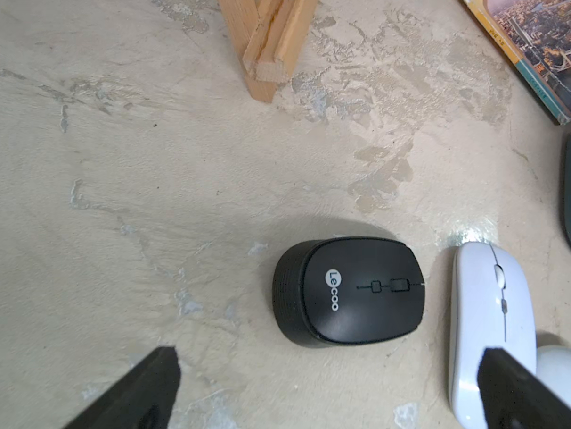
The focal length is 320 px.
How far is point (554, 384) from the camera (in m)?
0.195
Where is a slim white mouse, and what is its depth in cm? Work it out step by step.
Position in the image: (493, 322)
Edges: (450, 337), (535, 341)
Size in pixels = √((535 − 450)² + (341 − 337)²) = 85 px
Actual size ≈ 5.5 cm
Distance from the camera = focal length × actual size / size in pixels = 320 × 5.5 / 85 = 20.7 cm
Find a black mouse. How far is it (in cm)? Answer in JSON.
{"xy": [348, 288], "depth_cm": 17.5}
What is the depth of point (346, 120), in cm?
24.5
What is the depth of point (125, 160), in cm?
19.5
